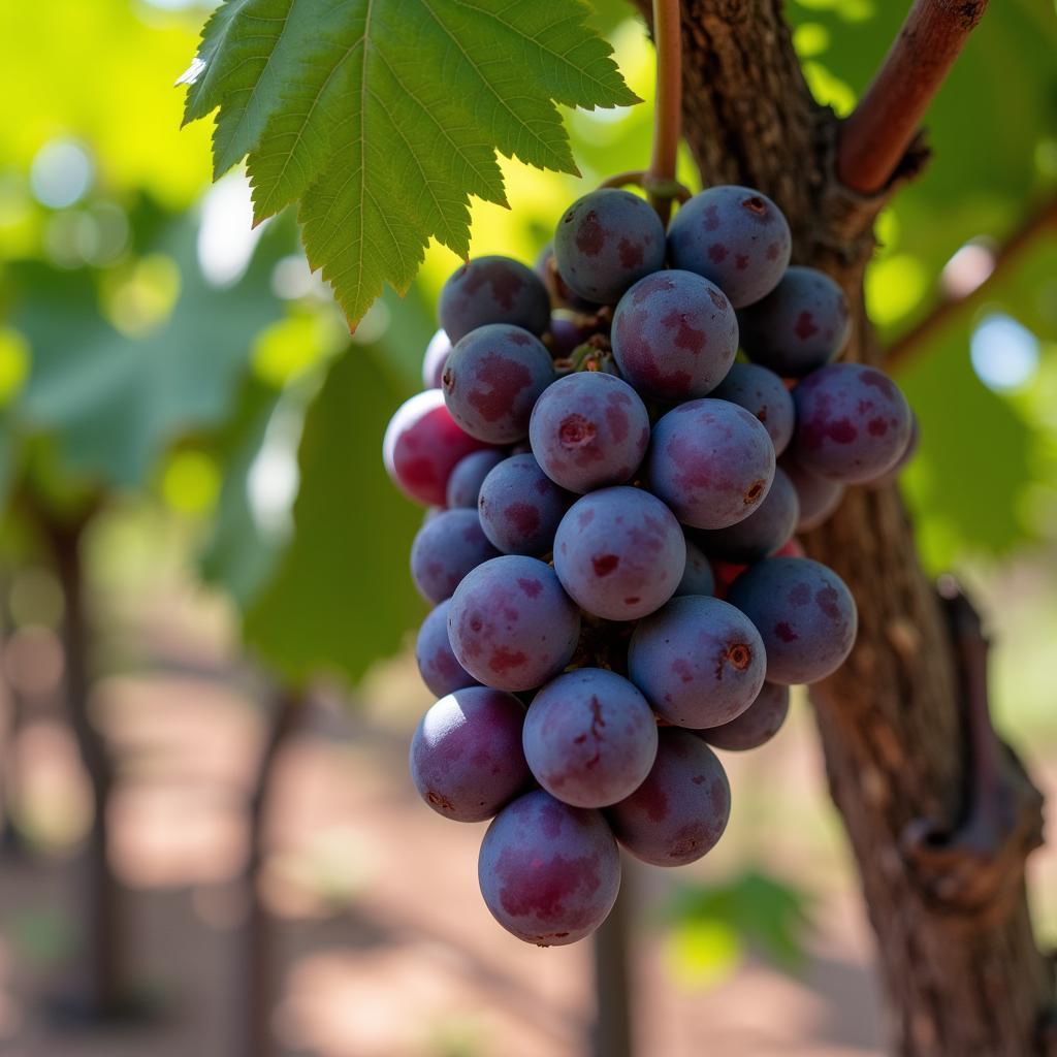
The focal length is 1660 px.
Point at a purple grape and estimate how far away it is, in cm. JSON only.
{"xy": [548, 870], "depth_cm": 20.4}
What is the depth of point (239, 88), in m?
0.225
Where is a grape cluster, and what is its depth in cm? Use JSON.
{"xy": [628, 535], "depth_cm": 20.5}
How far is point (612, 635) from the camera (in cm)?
22.3
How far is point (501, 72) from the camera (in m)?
0.226
